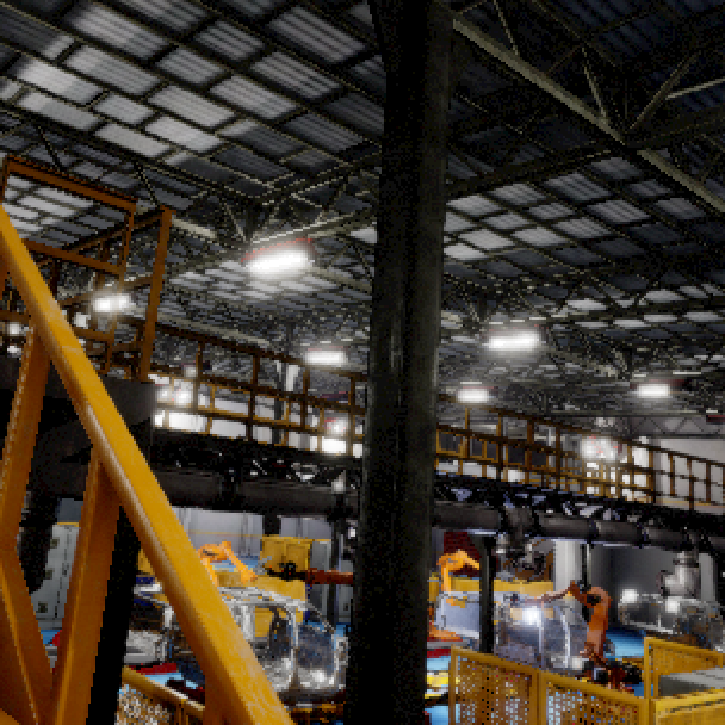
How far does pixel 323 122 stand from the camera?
1168 cm

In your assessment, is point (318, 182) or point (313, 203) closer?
point (318, 182)

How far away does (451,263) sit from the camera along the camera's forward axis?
1854 centimetres

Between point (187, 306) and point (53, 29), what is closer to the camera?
point (53, 29)

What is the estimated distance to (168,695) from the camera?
16.7ft

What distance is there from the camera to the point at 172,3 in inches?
343

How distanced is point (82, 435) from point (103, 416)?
280 centimetres

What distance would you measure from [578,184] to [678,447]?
1158 inches

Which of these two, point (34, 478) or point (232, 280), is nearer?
point (34, 478)

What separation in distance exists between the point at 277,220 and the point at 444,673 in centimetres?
1032

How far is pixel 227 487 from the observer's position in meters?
10.0

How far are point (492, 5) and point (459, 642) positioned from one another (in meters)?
16.7

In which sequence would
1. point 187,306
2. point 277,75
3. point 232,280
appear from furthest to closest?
point 187,306 > point 232,280 > point 277,75

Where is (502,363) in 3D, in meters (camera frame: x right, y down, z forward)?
(5.15, -0.21, 30.78)

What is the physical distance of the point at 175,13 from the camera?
889 centimetres

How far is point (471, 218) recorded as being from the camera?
50.5 feet

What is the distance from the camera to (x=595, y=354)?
2652 cm

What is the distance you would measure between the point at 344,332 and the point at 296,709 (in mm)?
15577

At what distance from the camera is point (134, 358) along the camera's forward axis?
971 centimetres

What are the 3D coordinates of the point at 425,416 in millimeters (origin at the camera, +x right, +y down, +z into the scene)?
(453, 375, 6279)

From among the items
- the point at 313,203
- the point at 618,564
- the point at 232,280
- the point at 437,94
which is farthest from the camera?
the point at 618,564

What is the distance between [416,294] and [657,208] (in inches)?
385

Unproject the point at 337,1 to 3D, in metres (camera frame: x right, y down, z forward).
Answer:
(-0.31, -4.31, 8.61)
